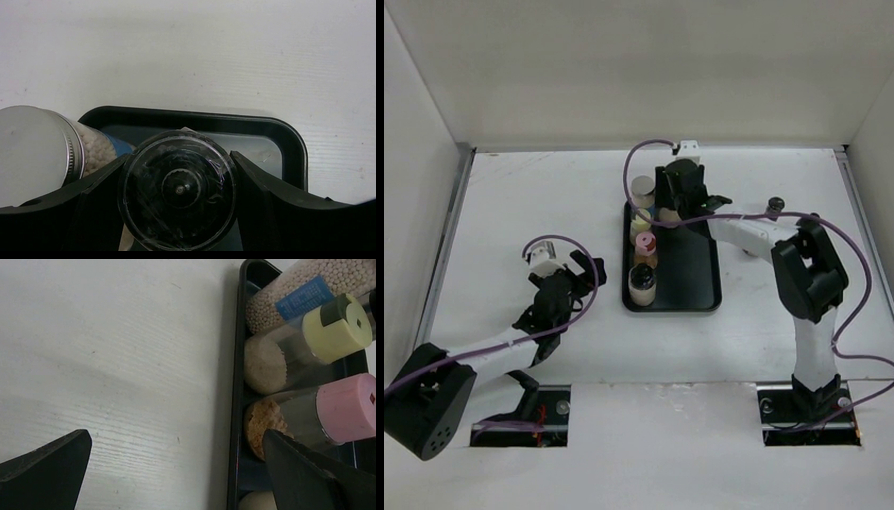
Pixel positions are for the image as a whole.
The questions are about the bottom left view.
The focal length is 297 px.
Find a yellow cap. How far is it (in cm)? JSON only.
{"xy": [338, 327], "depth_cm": 22.0}
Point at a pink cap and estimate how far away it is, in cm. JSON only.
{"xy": [353, 410], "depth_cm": 20.4}
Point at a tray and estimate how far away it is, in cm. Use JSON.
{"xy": [234, 407], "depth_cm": 26.3}
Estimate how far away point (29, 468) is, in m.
0.10
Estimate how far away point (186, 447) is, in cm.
24.3
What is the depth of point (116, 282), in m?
0.25
